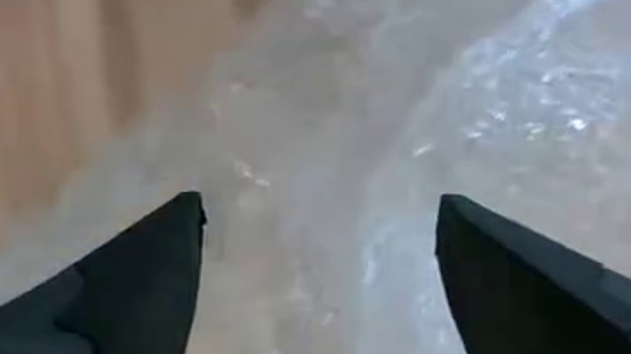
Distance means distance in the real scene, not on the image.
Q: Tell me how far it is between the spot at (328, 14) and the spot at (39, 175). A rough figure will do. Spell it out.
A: ninety-nine millimetres
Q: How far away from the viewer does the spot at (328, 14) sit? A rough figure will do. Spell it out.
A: one hundred fifty-eight millimetres
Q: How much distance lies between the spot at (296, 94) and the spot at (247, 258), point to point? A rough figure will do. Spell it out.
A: fifty-four millimetres
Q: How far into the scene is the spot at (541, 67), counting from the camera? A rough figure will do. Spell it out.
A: one hundred sixty-one millimetres
